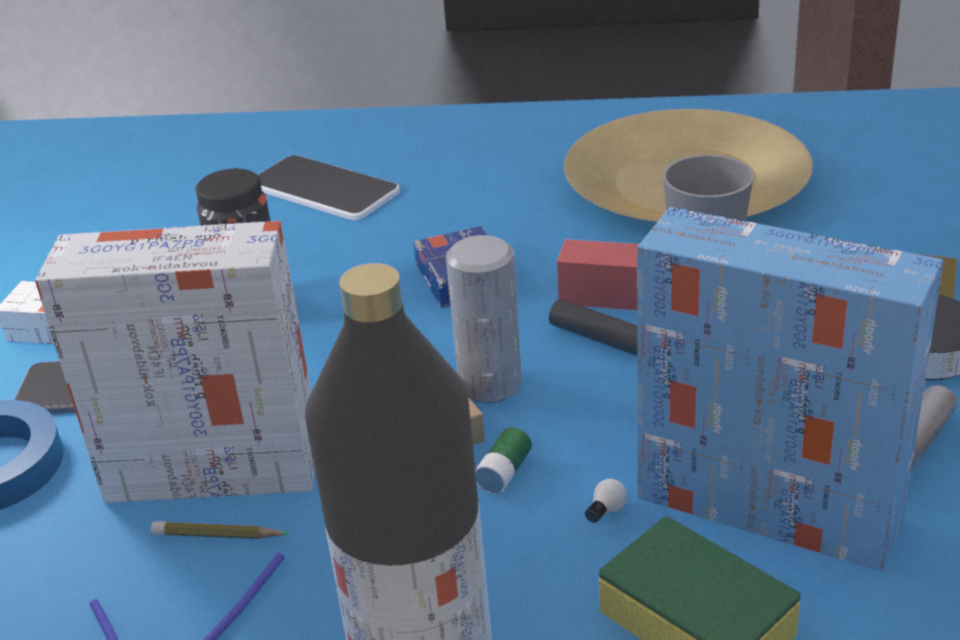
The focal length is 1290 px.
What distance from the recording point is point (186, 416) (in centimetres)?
94.6

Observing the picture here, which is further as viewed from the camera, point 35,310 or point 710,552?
point 35,310

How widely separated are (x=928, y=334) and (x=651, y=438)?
20.6 cm

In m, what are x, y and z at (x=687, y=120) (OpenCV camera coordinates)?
(0.230, -0.221, 1.430)

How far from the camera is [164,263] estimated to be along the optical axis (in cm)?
88.6

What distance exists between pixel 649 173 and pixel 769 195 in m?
0.14

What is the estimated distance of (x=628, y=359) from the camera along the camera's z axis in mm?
1100

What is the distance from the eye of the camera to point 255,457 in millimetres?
968

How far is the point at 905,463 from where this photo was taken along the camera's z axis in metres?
0.85

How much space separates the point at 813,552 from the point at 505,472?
227mm

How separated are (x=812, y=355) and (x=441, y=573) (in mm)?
278

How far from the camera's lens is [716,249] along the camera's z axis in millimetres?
823

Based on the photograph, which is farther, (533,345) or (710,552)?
(533,345)

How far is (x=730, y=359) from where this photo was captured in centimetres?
84.5

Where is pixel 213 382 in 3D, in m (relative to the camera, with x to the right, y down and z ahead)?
(-0.192, 0.045, 0.929)

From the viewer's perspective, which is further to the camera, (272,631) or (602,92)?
(602,92)

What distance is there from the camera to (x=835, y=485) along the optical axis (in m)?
0.86
